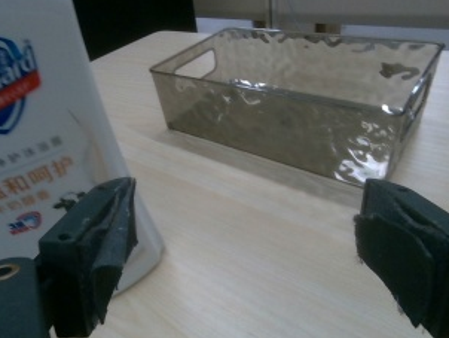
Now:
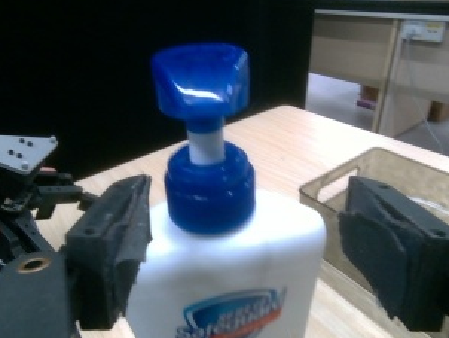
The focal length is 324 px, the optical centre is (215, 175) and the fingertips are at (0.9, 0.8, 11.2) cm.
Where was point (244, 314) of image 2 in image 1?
out of view
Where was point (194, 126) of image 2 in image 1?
out of view
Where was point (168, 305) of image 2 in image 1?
out of view
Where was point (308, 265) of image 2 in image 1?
[56, 20]
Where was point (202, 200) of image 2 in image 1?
out of view
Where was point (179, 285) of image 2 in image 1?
out of view
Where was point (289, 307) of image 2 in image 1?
[48, 74]
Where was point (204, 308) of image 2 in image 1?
out of view
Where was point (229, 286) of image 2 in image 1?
out of view
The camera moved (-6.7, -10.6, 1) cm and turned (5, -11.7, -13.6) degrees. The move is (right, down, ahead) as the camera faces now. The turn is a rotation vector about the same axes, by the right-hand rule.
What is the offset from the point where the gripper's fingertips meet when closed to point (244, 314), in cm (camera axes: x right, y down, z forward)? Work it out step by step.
In image 1: out of view, so can't triangulate
Depth ≈ 13.9 cm
Right of the camera = (x - centre x) · depth / focal length = (244 - 215) · 13.9 / 324 = 1.2 cm
Down from the camera = (y - centre y) · depth / focal length = (314 - 175) · 13.9 / 324 = 6.0 cm
From the fingertips = (right, down, depth) - fingertips = (1.2, 6.0, 13.9) - (0.9, 0.8, 11.2) = (0.3, 5.2, 2.7) cm
Between the fingers? no
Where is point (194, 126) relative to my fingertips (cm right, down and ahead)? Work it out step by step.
In image 1: out of view, so can't triangulate
Depth ≈ 10.5 cm
Right of the camera = (x - centre x) · depth / focal length = (194 - 215) · 10.5 / 324 = -0.7 cm
Down from the camera = (y - centre y) · depth / focal length = (126 - 175) · 10.5 / 324 = -1.6 cm
From the fingertips = (right, down, depth) - fingertips = (-0.7, -1.6, 10.5) - (0.9, 0.8, 11.2) = (-1.6, -2.4, -0.7) cm
Between the fingers? no
